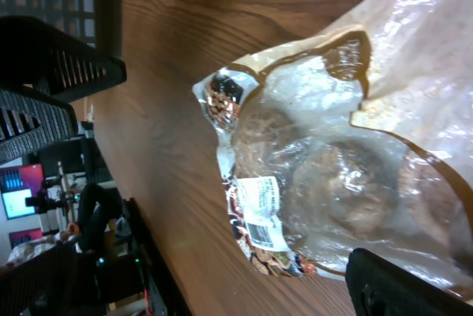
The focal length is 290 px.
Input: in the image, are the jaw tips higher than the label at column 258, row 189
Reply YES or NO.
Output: NO
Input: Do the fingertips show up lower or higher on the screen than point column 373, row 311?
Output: higher
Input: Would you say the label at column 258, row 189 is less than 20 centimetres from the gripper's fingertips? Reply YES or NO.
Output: YES
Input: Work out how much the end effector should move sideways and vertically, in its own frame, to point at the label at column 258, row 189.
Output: right by 2.9 centimetres, down by 2.1 centimetres
